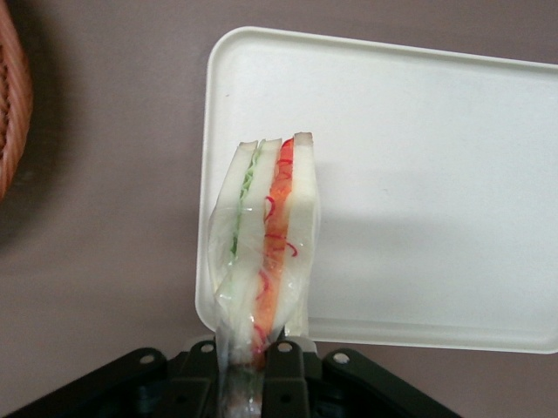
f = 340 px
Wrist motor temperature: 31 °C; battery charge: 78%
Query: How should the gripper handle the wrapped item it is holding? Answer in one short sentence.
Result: Grip it gently so the soft bread and filling aren't squashed.
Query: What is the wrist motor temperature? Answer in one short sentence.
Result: The wrist motor temperature is 31 °C.
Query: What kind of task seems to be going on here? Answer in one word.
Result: Pick-and-place
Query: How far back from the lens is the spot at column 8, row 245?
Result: 29.6 centimetres
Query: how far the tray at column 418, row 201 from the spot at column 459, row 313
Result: 12.4 centimetres
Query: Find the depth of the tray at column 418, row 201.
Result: 30.9 centimetres
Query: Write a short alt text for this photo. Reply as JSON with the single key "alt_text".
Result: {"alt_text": "A black gripper holding a plastic-wrapped sandwich by the edge of a white tray"}
